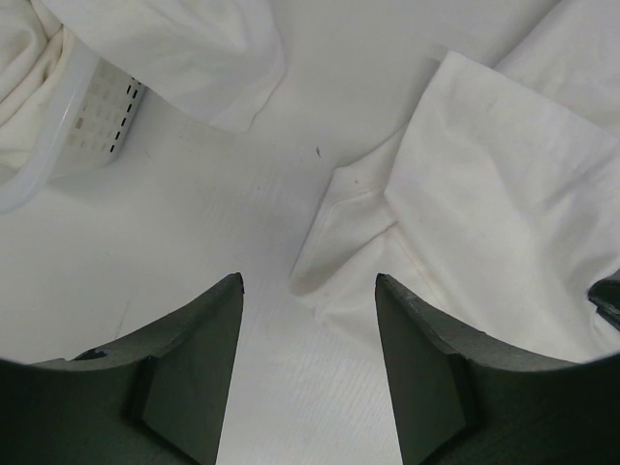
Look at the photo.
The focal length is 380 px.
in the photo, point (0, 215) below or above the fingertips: above
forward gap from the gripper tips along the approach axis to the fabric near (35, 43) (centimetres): 10.3
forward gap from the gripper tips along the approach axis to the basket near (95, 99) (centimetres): 11.5
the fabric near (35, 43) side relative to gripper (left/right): left
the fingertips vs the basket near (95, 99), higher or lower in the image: lower
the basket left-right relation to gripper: left
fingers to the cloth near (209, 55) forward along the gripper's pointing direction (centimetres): 12.3
